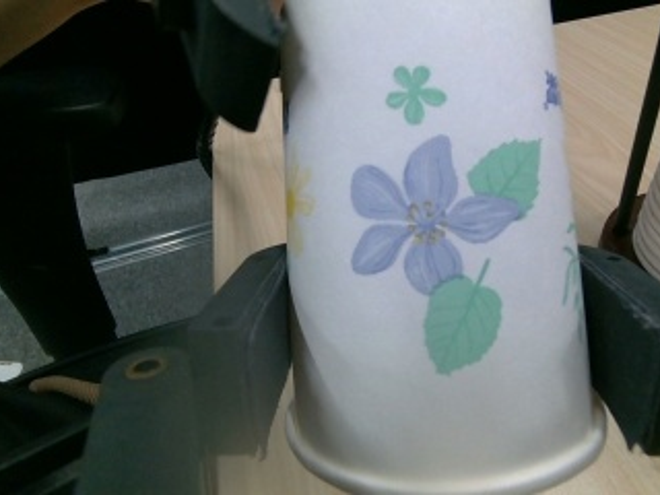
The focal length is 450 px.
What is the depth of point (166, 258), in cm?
122.8
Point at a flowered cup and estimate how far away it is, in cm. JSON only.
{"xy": [446, 407], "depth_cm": 5.9}
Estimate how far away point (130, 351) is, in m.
0.374
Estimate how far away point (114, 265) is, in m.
1.219
